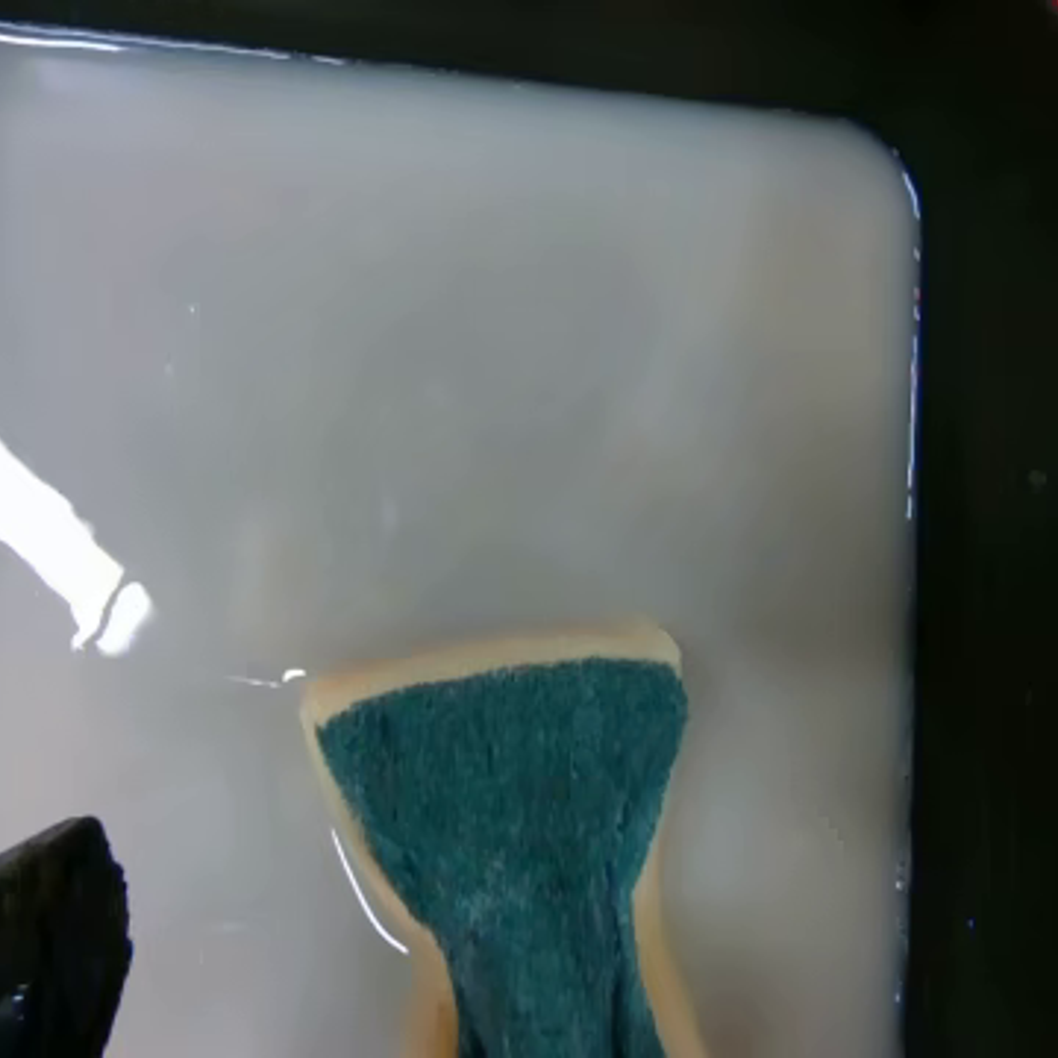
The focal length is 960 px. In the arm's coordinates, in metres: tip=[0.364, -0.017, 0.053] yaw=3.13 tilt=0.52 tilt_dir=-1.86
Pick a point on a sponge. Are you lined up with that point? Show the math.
Sponge: pixel (498, 739)
Going straight down, the gripper lands at: (551, 784)
Error right in the picture ≈ -0.007 m
Error up in the picture ≈ 0.006 m
Picture right, in the arm's axes = (cos(yaw), sin(yaw)) = (cos(3.13), sin(3.13)) = (-1.000, 0.012)
Picture up, in the arm's axes = (-sin(yaw), cos(yaw)) = (-0.012, -1.000)
Move = error right * picture right + error up * picture up = -0.007 * (-1.000, 0.012) + 0.006 * (-0.012, -1.000) = (0.007, -0.006) m
Target = tip + move = (0.364, -0.017) + (0.007, -0.006) = (0.371, -0.023) m
Length of the move = sqrt(0.007^2 + (-0.006)^2) = 0.009 m
Lined up (within 0.02 m)? 0.009 < 0.02, so yes
